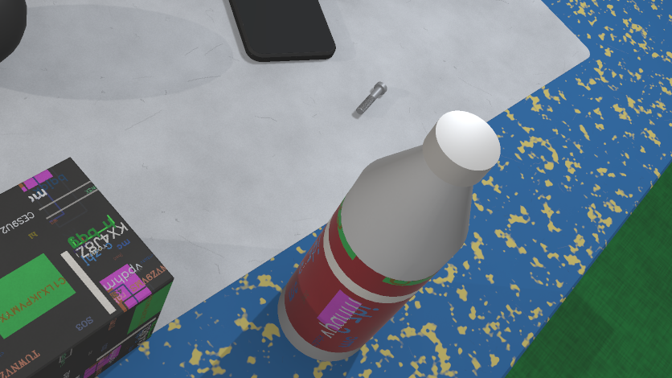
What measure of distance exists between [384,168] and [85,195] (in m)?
0.14

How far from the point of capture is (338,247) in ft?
1.28

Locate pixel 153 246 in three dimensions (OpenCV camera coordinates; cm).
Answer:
(-10.7, 3.4, 47.3)

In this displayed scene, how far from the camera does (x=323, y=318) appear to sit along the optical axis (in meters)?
0.43

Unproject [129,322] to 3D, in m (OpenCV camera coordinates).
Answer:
(-0.099, 0.064, 0.386)

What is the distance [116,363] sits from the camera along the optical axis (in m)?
0.43

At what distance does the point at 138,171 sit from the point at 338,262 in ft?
0.54

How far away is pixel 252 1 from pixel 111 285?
288 millimetres

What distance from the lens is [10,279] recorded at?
1.166 feet

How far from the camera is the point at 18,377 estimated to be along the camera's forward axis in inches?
13.21

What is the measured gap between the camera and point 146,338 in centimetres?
44.0

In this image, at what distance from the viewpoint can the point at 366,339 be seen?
17.93 inches

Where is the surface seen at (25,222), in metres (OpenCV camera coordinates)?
(-0.143, 0.015, 0.371)

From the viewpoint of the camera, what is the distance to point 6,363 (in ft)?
1.10

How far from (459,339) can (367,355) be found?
0.213 feet

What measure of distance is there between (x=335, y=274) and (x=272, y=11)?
0.26 m

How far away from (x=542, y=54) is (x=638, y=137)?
4.13 inches

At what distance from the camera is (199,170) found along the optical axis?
51.0 centimetres
